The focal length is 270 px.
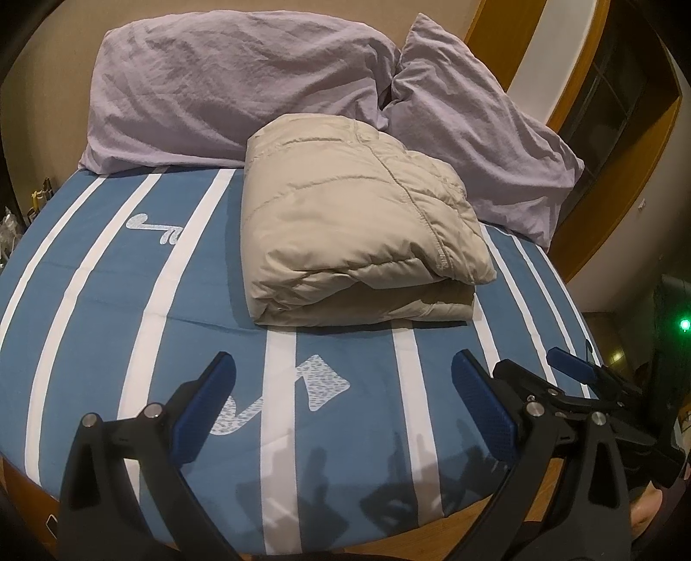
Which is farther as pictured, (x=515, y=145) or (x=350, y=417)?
(x=515, y=145)

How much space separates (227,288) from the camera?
268 millimetres

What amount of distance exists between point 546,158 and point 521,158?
11.7 cm

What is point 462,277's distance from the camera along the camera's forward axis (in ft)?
0.854

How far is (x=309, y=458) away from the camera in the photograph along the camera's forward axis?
18.5 cm

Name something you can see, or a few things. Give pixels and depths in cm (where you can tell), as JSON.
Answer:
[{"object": "striped sheet", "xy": [87, 302]}, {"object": "jacket", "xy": [359, 220], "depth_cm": 22.6}]

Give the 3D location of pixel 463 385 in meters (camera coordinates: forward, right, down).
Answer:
(0.100, 0.052, 0.045)

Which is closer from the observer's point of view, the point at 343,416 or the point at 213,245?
the point at 343,416

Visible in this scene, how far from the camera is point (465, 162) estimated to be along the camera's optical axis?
43.7 centimetres

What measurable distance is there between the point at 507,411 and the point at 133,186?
519 mm

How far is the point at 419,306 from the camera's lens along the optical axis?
0.279 metres

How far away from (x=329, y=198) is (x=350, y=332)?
0.448 feet

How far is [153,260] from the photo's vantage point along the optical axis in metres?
0.258

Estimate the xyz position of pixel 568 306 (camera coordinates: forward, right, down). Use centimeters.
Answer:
(45.4, 52.6, 5.8)

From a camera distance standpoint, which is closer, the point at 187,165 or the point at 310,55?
the point at 310,55

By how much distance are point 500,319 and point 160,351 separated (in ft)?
1.431

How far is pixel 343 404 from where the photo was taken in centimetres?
22.4

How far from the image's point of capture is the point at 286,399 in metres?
0.215
